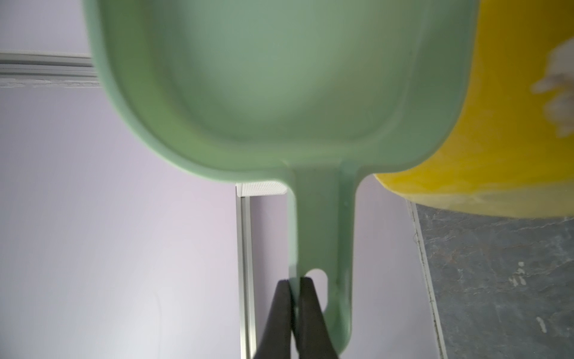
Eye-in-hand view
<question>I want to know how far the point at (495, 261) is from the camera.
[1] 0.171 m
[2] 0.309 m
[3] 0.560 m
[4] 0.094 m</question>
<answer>2</answer>
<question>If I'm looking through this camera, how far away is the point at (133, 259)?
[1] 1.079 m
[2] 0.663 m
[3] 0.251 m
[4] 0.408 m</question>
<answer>4</answer>
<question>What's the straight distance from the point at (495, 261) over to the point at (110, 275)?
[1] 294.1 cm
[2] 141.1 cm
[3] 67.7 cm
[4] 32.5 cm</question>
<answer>3</answer>
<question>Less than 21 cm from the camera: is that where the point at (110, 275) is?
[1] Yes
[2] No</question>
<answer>2</answer>
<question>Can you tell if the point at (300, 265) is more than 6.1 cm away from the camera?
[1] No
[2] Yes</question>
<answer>2</answer>
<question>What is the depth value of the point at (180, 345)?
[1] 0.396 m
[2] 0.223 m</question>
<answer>1</answer>
